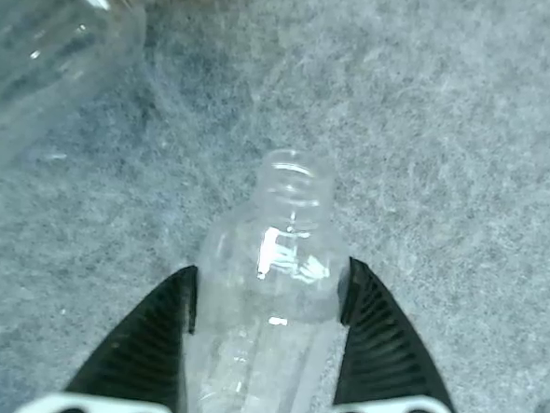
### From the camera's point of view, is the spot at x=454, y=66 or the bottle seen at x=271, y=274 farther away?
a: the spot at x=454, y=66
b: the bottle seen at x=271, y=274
a

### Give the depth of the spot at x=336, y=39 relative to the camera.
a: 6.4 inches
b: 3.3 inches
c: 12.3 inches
a

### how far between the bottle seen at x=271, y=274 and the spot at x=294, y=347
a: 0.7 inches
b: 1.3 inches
b

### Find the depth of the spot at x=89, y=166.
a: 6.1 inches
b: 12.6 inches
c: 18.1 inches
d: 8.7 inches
a

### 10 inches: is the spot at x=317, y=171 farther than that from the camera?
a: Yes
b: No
b

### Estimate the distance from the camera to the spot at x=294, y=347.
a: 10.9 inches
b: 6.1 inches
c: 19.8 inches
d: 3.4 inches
b

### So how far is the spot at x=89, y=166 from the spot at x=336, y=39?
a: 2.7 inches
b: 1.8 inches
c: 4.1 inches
c

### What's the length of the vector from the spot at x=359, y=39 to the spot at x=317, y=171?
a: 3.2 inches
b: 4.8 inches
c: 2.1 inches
c

